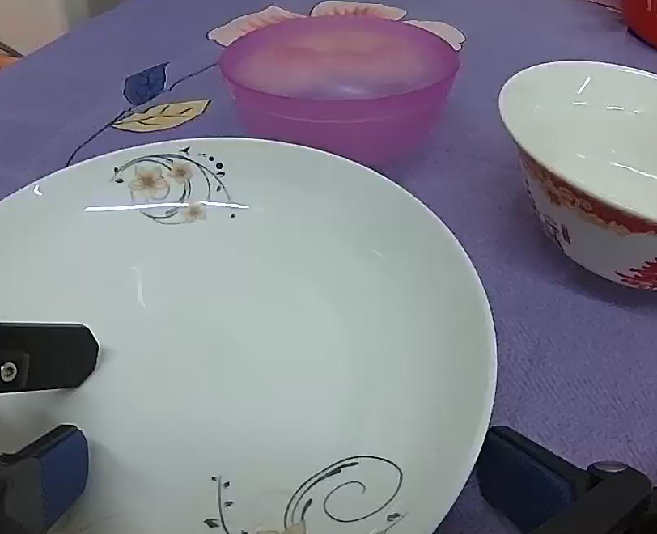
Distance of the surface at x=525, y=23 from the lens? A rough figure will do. 41 cm.
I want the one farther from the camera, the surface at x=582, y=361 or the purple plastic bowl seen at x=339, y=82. The purple plastic bowl seen at x=339, y=82.
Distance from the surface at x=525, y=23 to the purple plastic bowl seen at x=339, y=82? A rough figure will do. 21 cm.
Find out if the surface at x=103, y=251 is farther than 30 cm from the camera No.
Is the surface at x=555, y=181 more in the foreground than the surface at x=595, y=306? Yes.
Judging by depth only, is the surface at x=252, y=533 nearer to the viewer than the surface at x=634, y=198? Yes.
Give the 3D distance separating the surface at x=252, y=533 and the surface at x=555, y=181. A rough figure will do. 13 cm.
